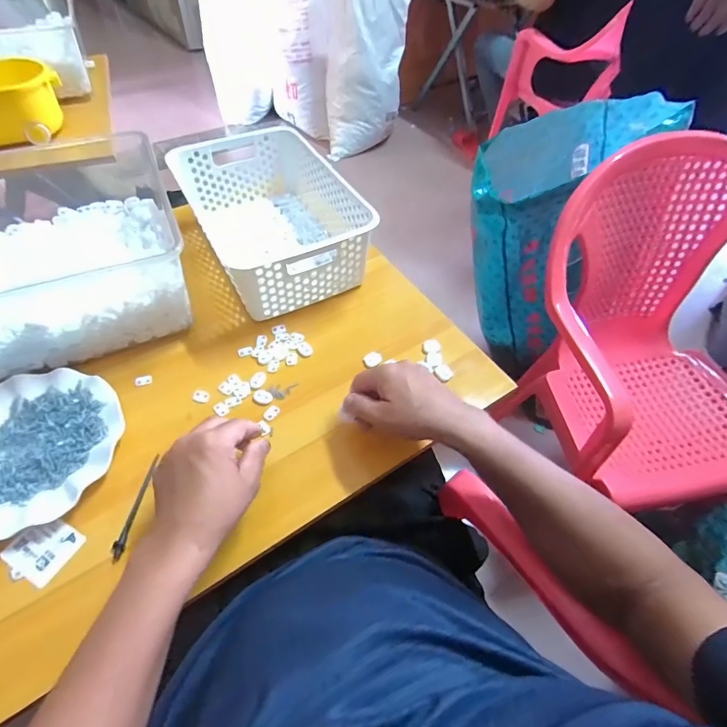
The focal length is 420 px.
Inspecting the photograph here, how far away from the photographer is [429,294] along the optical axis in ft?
5.813

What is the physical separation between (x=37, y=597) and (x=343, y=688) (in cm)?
29.7

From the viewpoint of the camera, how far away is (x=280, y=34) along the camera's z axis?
1668mm

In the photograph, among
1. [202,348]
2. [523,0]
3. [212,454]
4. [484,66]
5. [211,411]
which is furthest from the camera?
[484,66]

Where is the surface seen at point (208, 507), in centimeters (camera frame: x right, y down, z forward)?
(-12.5, 11.6, 34.3)

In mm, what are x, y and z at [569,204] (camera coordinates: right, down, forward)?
(296, -228, 596)

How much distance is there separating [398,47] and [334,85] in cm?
28.2

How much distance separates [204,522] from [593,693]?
283mm

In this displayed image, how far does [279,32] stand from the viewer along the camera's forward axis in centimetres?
167.2

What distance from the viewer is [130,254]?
2.006 feet

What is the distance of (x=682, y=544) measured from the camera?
676 millimetres

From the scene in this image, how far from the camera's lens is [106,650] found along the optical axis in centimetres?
28.4

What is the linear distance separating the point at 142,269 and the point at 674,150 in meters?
0.758

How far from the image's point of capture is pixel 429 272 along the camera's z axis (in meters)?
1.743

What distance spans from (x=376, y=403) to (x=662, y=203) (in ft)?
1.999

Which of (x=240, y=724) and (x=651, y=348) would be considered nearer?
(x=240, y=724)

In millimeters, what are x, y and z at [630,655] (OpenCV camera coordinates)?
(219, 240, 344)

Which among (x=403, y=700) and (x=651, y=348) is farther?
(x=651, y=348)

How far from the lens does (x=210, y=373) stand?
52.6cm

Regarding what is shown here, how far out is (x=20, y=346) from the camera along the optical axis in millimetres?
465

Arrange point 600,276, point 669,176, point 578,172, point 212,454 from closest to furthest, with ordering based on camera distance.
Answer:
point 212,454 < point 669,176 < point 600,276 < point 578,172

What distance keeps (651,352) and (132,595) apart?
90.5 cm
